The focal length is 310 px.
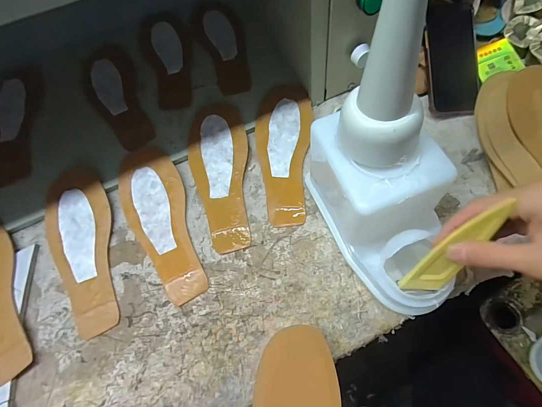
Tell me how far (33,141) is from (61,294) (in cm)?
22.4

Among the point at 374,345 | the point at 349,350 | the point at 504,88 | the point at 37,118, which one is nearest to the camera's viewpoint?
the point at 349,350

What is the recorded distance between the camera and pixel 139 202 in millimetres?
404

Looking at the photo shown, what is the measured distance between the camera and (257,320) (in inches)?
13.19

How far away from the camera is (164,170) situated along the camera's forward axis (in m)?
0.416

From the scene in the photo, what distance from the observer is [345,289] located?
334 millimetres

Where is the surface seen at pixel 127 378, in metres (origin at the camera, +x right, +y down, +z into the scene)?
(-0.147, 0.182, 0.330)

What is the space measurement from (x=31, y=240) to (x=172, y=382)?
0.254 m

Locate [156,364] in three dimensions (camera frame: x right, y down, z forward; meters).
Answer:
(-0.118, 0.168, 0.331)

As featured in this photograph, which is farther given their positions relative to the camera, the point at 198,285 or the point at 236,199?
the point at 236,199

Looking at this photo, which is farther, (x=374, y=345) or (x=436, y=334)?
(x=374, y=345)

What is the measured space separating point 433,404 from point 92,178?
59.7 cm

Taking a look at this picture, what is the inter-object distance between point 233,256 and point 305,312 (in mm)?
107

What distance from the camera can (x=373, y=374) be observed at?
2.799 ft

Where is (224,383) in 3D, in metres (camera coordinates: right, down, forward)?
(-0.046, 0.182, 0.314)

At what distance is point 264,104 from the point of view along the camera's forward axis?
437mm

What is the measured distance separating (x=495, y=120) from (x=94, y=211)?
0.509m

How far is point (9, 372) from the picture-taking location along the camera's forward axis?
0.337 m

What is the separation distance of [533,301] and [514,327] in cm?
7.4

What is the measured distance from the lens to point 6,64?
19.80 inches

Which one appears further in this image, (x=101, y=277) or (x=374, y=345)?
(x=374, y=345)

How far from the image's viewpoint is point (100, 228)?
1.306ft

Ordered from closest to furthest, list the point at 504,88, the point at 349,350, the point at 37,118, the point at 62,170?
the point at 349,350 < the point at 504,88 < the point at 62,170 < the point at 37,118
